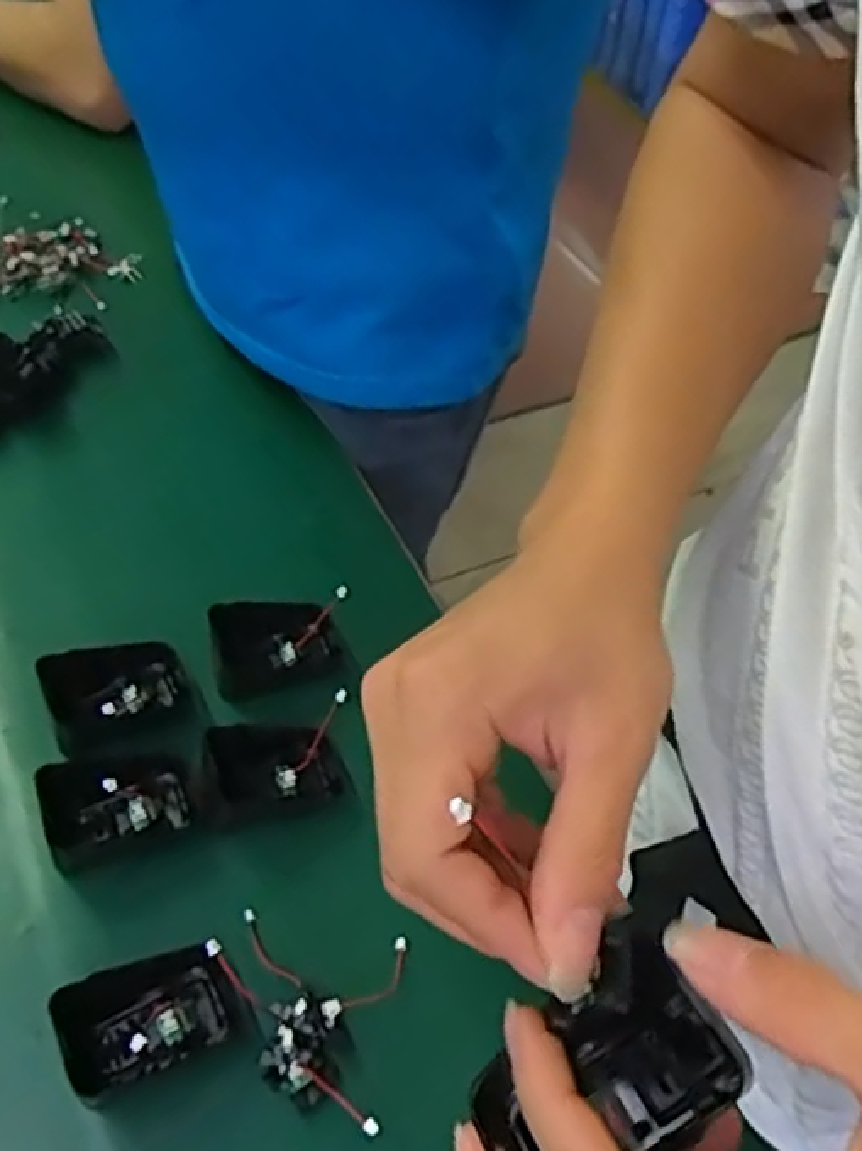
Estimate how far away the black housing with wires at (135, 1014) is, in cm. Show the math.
Edges: (60, 1053), (230, 980)
True span ≈ 7.5 cm
Apparent span = √((230 - 60)² + (1053 - 980)²) = 185 px
Focal length ≈ 960 px
Depth = focal length × true span / apparent span = 960 × 7.5 / 185 = 38.9 cm
